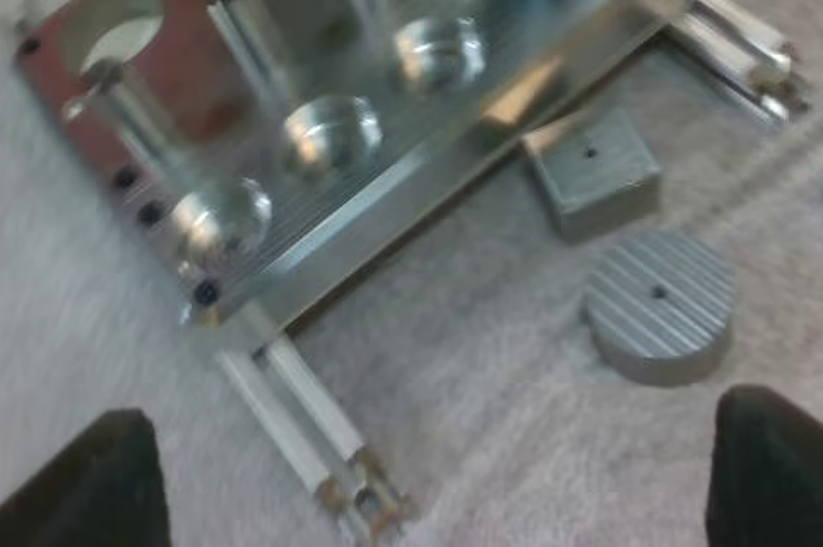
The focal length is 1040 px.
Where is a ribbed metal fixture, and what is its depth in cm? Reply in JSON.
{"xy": [661, 291], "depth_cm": 36.3}
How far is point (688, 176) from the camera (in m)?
0.41
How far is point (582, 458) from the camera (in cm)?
36.8
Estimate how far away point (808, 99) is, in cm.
41.8
